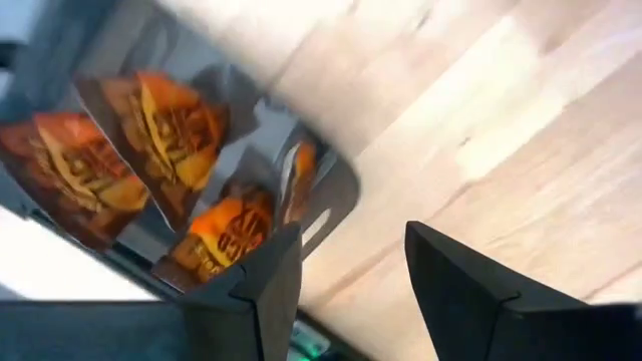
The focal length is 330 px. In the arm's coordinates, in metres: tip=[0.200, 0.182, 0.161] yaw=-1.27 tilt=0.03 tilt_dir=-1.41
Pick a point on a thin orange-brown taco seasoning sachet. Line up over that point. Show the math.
Thin orange-brown taco seasoning sachet: pixel (65, 165)
Where the gripper would land: (330, 135)
Error right in the picture ≈ -0.155 m
Error up in the picture ≈ 0.004 m
Picture right, in the arm's axes = (cos(yaw), sin(yaw)) = (cos(-1.27), sin(-1.27)) = (0.296, -0.955)
Picture up, in the arm's axes = (-sin(yaw), cos(yaw)) = (0.955, 0.296)
Move = error right × picture right + error up × picture up = -0.155 × (0.296, -0.955) + 0.004 × (0.955, 0.296) = (-0.042, 0.149) m
Goal = tip + move = (0.200, 0.182) + (-0.042, 0.149) = (0.158, 0.331) m
Distance to move = √((-0.042)² + 0.149²) = 0.155 m
Lined up already (within 0.02 m)? 0.155 ≥ 0.02, so no
